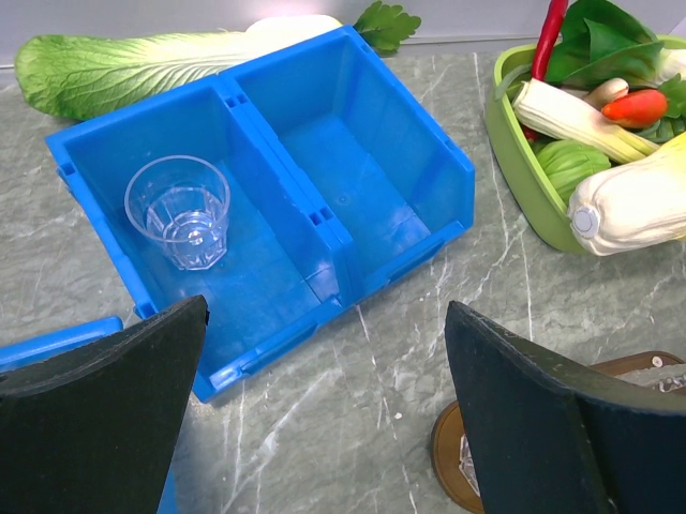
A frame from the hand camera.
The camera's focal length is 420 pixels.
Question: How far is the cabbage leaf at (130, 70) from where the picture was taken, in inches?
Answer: 16.4

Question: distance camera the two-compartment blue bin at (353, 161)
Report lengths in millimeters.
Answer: 499

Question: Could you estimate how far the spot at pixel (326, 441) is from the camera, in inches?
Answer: 15.0

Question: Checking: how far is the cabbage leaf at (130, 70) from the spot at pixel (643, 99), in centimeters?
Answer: 55.8

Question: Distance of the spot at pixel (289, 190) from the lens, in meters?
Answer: 0.346

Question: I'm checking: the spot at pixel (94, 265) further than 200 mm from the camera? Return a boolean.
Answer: true

